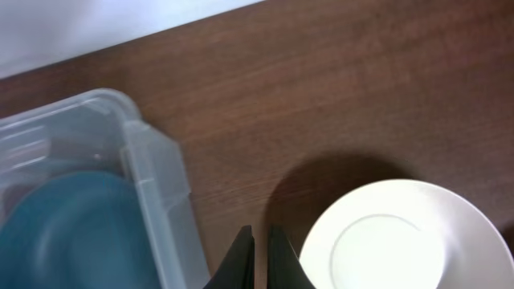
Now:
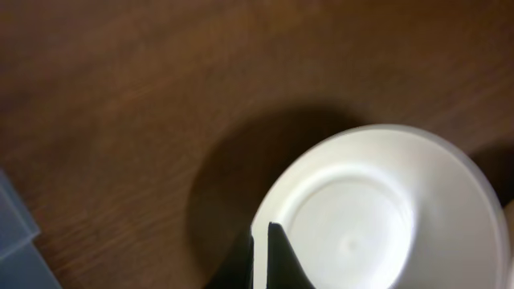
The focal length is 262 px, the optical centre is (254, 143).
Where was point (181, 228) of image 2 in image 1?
[277, 213]
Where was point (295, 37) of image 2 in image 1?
[386, 97]
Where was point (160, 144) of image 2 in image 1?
[276, 153]
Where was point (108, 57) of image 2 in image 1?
[255, 90]
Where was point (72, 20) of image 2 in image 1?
[240, 64]
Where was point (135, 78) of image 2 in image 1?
[269, 106]
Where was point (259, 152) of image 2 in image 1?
[342, 174]
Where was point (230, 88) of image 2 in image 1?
[331, 125]
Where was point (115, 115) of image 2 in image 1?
[252, 128]
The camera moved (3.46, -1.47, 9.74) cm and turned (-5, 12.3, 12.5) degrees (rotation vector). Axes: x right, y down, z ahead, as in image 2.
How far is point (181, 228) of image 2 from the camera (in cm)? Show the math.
In image 1: (277, 213)
Lens distortion: small
With the camera's turn undone = (277, 213) rotated by (5, -12.3, -12.5) degrees = (233, 189)
Disparity in x = 233 - 181 = 52 px
Pixels from centre = 233 - 254 = -21 px
Depth = (focal length · move right - pixels from centre · move ahead) / disparity = (262 · 3.46 - (-21) · 9.74) / 52 = (906.52 - (-204.54)) / 52 = 1111.06 / 52 = 21.4 cm
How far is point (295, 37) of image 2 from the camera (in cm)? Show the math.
In image 1: (386, 97)
Lens distortion: small
With the camera's turn undone = (386, 97) rotated by (5, -12.3, -12.5) degrees = (310, 57)
Disparity in y = 57 - 37 = 20 px
Pixels from centre = 57 - 143 = -86 px
Depth = (focal length · move down - pixels from centre · move ahead) / disparity = (262 · (-1.47) - (-86) · 9.74) / 20 = (-385.14 - (-837.64)) / 20 = 452.5 / 20 = 22.6 cm
